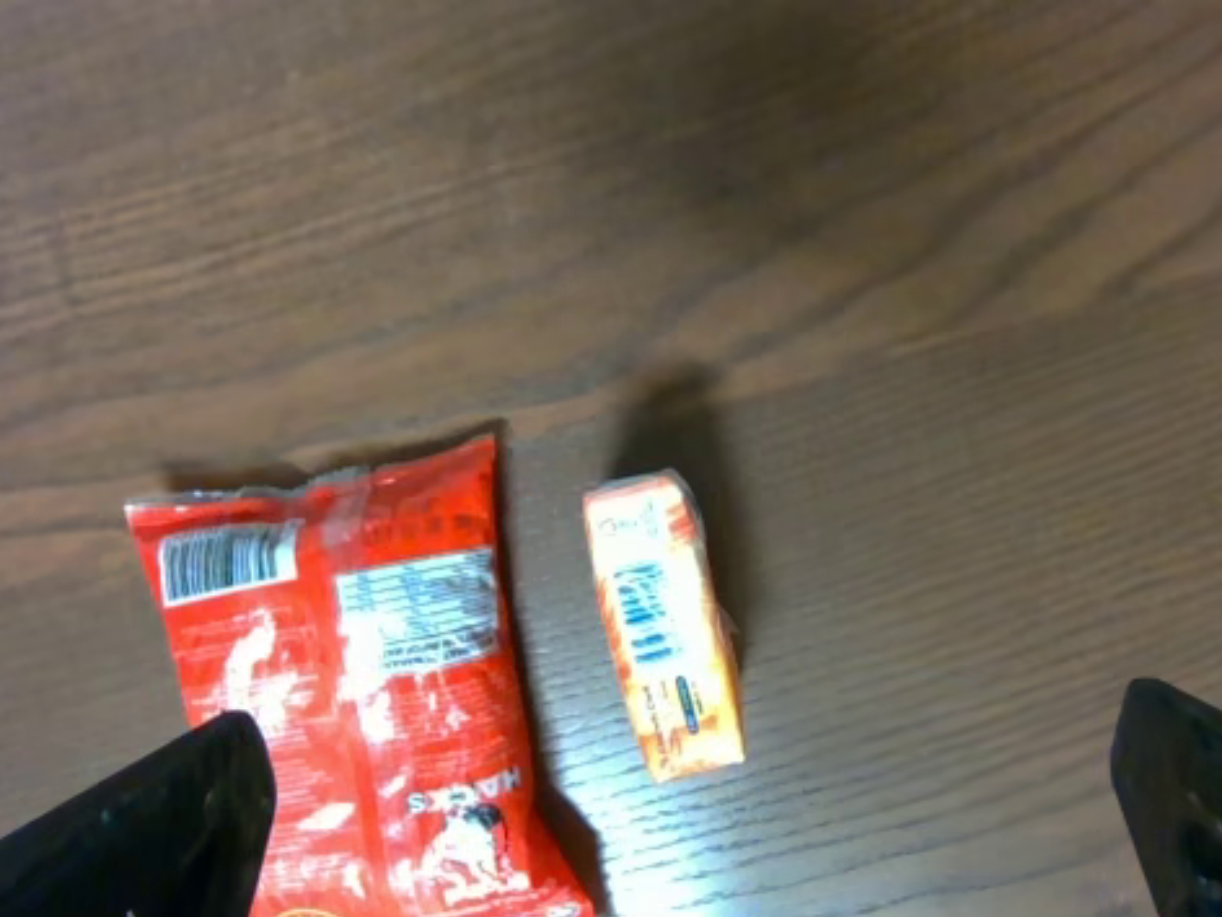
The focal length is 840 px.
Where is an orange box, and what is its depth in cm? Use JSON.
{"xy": [658, 607], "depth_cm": 20.8}
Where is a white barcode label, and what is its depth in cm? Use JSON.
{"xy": [231, 558], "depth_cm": 23.5}
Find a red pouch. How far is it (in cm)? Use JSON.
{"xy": [324, 584], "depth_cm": 23.2}
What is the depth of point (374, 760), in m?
0.235
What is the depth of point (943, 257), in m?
0.257
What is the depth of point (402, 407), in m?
0.262
